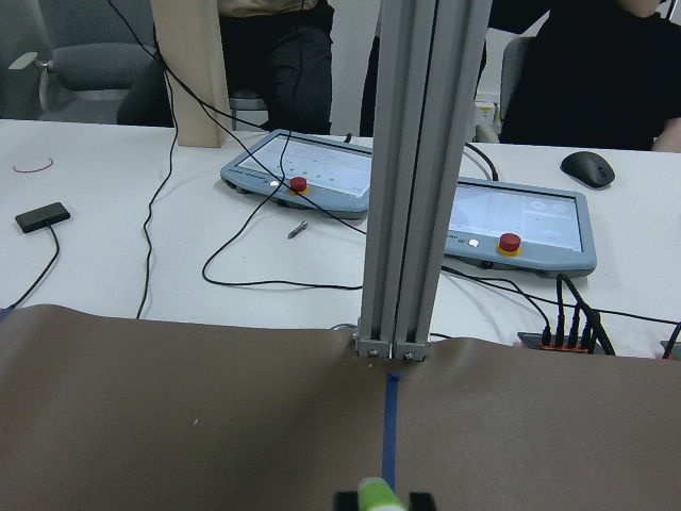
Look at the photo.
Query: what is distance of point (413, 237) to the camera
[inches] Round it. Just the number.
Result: 15
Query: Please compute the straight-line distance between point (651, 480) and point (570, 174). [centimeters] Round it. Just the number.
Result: 72
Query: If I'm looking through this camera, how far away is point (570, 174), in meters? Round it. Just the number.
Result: 0.98
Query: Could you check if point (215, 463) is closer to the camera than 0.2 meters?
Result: No.
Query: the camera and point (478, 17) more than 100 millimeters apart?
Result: Yes.
